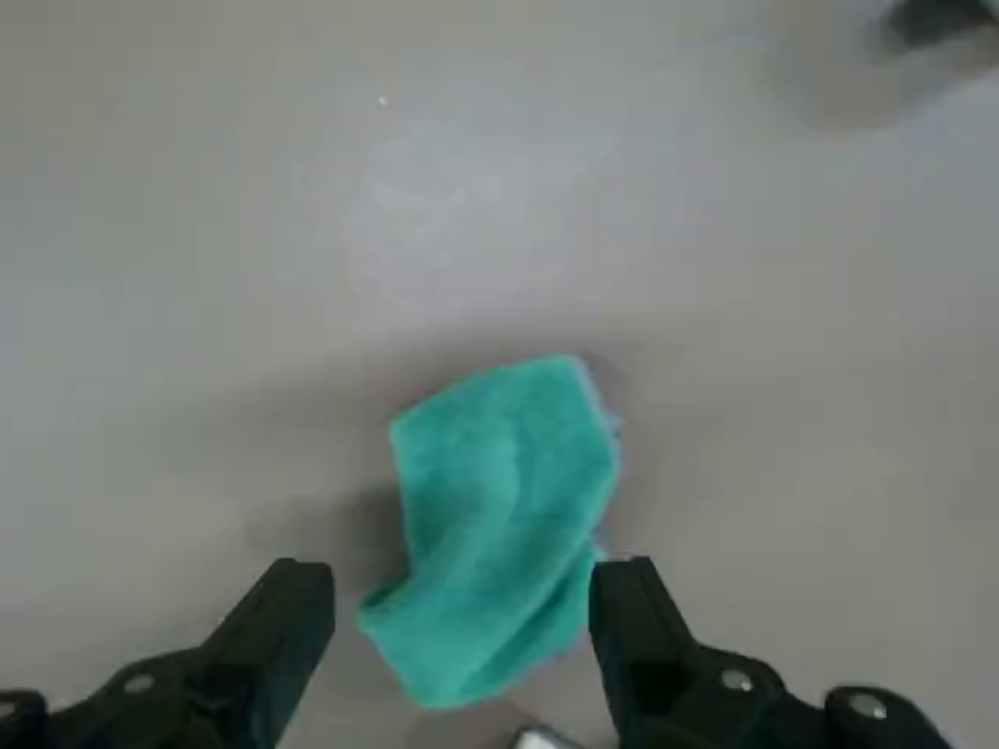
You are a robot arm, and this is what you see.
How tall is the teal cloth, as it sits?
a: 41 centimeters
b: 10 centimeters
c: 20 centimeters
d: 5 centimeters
d
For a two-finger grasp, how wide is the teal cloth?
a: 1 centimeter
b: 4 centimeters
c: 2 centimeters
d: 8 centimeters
d
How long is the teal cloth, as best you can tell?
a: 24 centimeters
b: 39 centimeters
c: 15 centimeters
c
